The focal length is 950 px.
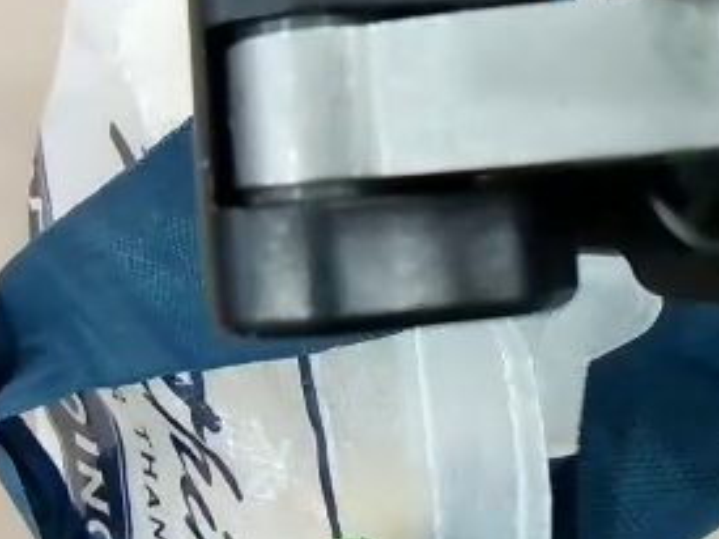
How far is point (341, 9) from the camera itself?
76 millimetres

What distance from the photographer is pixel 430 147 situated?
0.073 metres

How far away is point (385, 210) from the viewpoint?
0.253 ft

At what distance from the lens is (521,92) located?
0.231 feet

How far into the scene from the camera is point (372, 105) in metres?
0.074

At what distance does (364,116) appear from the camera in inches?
2.93

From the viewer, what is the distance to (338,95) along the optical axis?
75 mm
